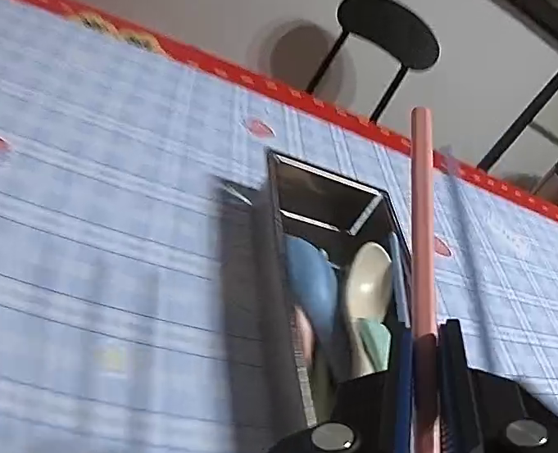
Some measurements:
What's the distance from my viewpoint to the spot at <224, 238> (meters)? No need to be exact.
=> 0.31
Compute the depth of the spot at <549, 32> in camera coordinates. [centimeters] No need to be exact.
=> 120
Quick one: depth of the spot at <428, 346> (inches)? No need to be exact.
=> 5
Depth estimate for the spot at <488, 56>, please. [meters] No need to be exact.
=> 1.26
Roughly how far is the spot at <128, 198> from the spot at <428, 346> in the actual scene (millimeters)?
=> 221
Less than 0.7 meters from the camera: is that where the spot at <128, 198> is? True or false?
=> True.
